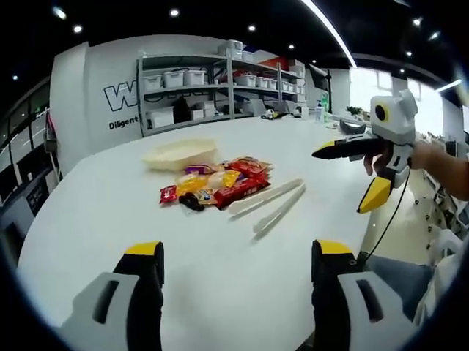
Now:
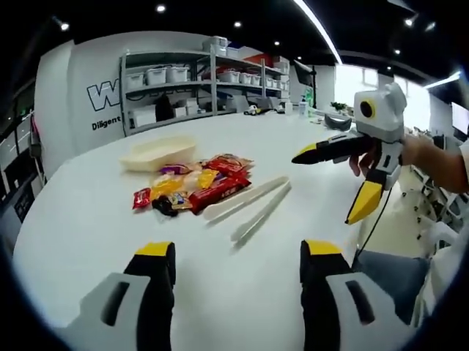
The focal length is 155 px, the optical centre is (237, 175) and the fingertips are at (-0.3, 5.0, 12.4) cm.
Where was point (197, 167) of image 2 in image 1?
[220, 168]
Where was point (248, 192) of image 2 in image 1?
[268, 192]
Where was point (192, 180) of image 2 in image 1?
[216, 180]
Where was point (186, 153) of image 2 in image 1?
[208, 154]
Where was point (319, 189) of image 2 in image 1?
[332, 192]
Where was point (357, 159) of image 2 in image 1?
[372, 160]
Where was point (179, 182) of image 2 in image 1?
[205, 181]
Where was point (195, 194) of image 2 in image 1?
[220, 191]
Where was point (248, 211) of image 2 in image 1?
[267, 208]
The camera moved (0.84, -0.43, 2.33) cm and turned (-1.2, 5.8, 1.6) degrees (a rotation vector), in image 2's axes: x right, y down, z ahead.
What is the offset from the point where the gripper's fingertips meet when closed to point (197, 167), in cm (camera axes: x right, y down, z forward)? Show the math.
Match in image 1: (220, 168)
Lens distortion: small
Without the rotation = (220, 168) rotated by (1.2, -5.8, -1.6) degrees = (204, 165)
Shift in x = 204 − 197 = 7 px, too small to triangulate
Depth by eye ≈ 29.0 cm
Right of the camera ≈ -7.7 cm
Down from the camera ≈ -1.6 cm
Offset = (right, down, depth) − fingertips = (-7.7, -1.6, 29.0) − (-0.3, 5.0, 12.4) = (-7.4, -6.6, 16.6) cm
Between the fingers? no
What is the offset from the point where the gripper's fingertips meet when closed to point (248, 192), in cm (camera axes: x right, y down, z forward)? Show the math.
Match in image 1: (268, 192)
Lens distortion: small
Without the rotation = (268, 192) rotated by (1.2, -5.8, -1.6) degrees = (252, 188)
Shift in x = 252 − 248 = 4 px, too small to triangulate
Depth by eye ≈ 21.1 cm
Right of the camera = (x − centre x) × depth ÷ focal length = (248 − 237) × 21.1 ÷ 155 = 1.5 cm
Down from the camera = (y − centre y) × depth ÷ focal length = (192 − 175) × 21.1 ÷ 155 = 2.3 cm
Offset = (right, down, depth) − fingertips = (1.5, 2.3, 21.1) − (-0.3, 5.0, 12.4) = (1.8, -2.7, 8.7) cm
Between the fingers? no
